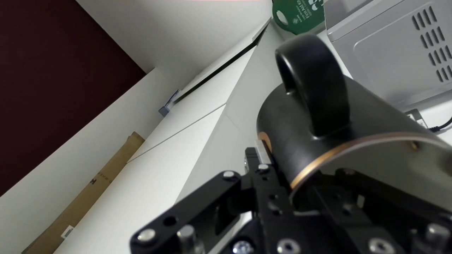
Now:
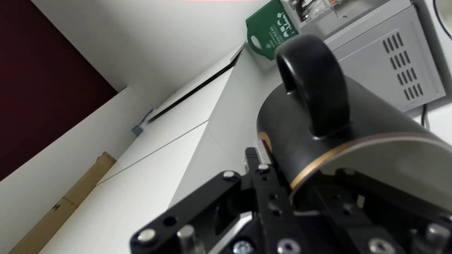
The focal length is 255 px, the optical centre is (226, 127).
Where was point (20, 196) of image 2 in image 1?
[62, 171]
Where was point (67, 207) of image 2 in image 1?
[103, 182]
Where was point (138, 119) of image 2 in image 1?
[165, 100]
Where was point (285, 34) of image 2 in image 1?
[314, 7]
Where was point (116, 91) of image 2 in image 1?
[145, 72]
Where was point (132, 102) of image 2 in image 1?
[159, 83]
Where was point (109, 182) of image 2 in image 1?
[137, 161]
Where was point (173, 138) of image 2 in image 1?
[193, 120]
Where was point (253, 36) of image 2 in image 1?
[278, 11]
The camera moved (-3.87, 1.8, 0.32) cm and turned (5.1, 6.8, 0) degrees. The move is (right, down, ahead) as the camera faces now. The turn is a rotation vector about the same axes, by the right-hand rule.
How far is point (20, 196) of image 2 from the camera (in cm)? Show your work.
Same point in image 1: (62, 171)
Lens distortion: small
Corrected for the turn = (62, 171) rotated by (-5.1, -6.8, 0) degrees = (11, 200)
Disparity in x = 11 - 20 = -9 px, too small to triangulate
Depth by eye ≈ 102.3 cm
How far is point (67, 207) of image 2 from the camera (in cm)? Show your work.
Same point in image 1: (103, 182)
Lens distortion: small
Corrected for the turn = (103, 182) rotated by (-5.1, -6.8, 0) degrees = (59, 211)
Disparity in x = 59 - 67 = -8 px, too small to triangulate
Depth by eye ≈ 104.8 cm
